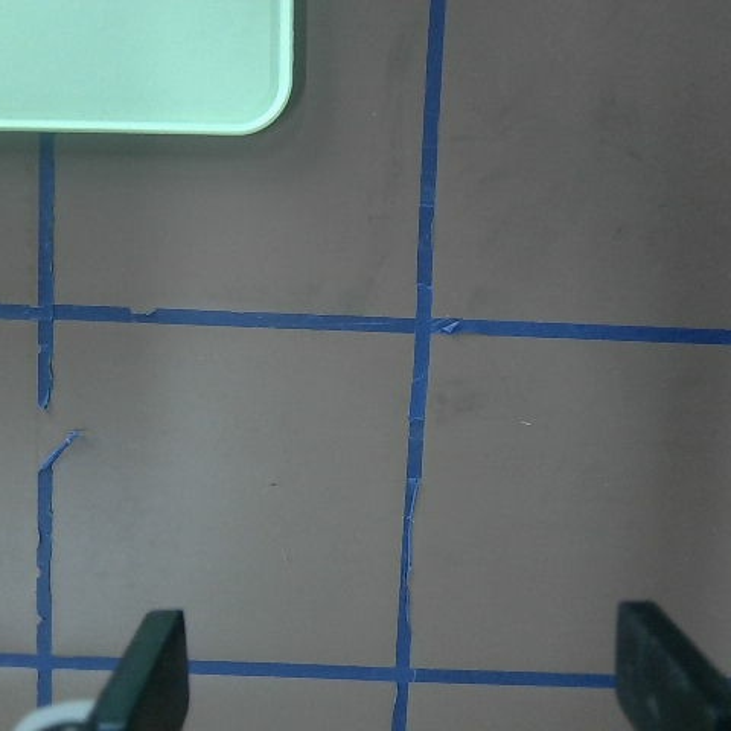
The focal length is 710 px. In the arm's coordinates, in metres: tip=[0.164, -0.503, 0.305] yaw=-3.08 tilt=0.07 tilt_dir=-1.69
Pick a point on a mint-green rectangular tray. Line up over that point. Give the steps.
Mint-green rectangular tray: pixel (186, 67)
Where the gripper would land: (361, 441)
Offset right in the image ~ -0.105 m
Offset up in the image ~ 0.238 m
Image right, in the arm's axes = (cos(yaw), sin(yaw)) = (cos(-3.08), sin(-3.08)) = (-0.998, -0.062)
Image up, in the arm's axes = (-sin(yaw), cos(yaw)) = (0.062, -0.998)
Move = offset right * image right + offset up * image up = -0.105 * (-0.998, -0.062) + 0.238 * (0.062, -0.998) = (0.120, -0.231) m
New position = tip + move = (0.164, -0.503) + (0.120, -0.231) = (0.284, -0.734) m
Length of the move = sqrt(0.120**2 + (-0.231)**2) = 0.260 m
Already lined up (within 0.02 m)? 0.260 >= 0.02, so no
